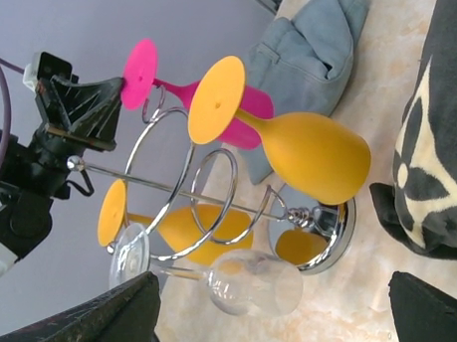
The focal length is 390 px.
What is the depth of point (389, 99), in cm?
49.1
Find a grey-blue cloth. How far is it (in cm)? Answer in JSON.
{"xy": [301, 63], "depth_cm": 55.6}
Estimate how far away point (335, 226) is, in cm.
49.5
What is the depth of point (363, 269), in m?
0.464
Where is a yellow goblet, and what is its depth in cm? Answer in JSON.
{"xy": [321, 158], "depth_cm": 36.2}
